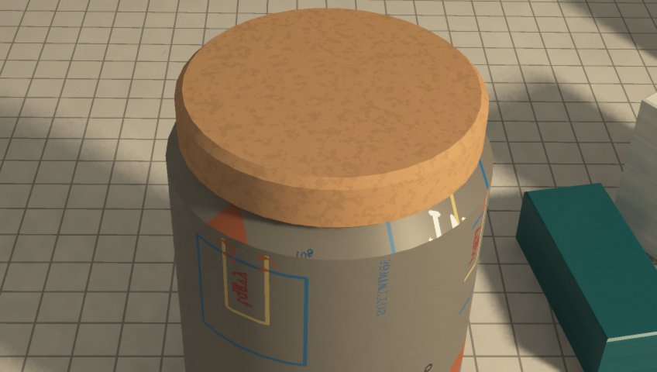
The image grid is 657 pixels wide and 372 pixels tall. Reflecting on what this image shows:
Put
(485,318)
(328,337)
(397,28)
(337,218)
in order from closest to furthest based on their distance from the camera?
(337,218) < (328,337) < (397,28) < (485,318)

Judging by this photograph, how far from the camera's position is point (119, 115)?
1.468 ft

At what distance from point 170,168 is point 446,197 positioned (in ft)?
0.229

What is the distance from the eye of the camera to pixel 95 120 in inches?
17.49

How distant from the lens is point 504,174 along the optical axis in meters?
0.423

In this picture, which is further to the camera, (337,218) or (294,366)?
(294,366)

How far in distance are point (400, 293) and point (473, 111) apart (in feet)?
0.155

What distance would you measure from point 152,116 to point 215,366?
190mm

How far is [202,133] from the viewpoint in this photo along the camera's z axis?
0.242 m

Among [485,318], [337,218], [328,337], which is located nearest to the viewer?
[337,218]

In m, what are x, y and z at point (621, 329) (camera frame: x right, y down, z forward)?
(0.092, 0.045, 0.327)

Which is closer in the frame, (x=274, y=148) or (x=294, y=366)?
(x=274, y=148)

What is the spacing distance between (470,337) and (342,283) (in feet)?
0.403

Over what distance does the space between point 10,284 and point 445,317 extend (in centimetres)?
17.3

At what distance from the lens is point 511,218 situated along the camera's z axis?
402mm

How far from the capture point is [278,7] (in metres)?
0.522

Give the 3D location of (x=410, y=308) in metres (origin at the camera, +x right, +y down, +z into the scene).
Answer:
(0.020, 0.030, 0.257)

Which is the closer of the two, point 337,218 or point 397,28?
point 337,218

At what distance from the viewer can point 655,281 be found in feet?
1.127

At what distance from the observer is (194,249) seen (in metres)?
0.259

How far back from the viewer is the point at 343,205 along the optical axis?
0.765ft

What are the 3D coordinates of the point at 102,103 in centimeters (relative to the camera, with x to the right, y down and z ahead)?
(-9.8, -3.6, 45.4)

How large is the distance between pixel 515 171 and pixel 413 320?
0.178 m
